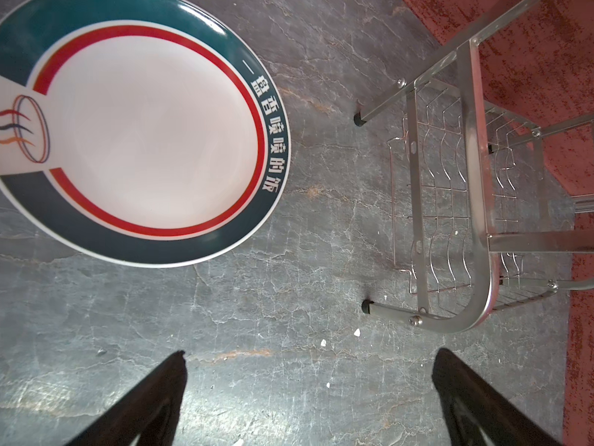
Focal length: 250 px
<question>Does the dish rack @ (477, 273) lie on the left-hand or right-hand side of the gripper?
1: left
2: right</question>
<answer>2: right</answer>
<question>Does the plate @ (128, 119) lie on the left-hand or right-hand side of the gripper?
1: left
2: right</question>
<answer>1: left</answer>
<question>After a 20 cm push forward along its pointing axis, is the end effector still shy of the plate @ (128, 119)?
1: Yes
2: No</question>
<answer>2: No</answer>
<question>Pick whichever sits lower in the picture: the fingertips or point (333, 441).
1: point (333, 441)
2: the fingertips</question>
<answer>1: point (333, 441)</answer>
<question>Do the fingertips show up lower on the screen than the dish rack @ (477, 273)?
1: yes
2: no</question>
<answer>1: yes</answer>
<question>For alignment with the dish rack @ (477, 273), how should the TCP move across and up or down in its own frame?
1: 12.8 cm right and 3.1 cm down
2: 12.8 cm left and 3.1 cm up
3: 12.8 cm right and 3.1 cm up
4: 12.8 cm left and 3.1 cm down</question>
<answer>1: 12.8 cm right and 3.1 cm down</answer>
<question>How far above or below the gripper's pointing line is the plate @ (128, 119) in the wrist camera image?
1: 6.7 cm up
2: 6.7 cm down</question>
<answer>1: 6.7 cm up</answer>
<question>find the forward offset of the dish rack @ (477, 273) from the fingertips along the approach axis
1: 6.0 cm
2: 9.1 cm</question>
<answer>2: 9.1 cm</answer>
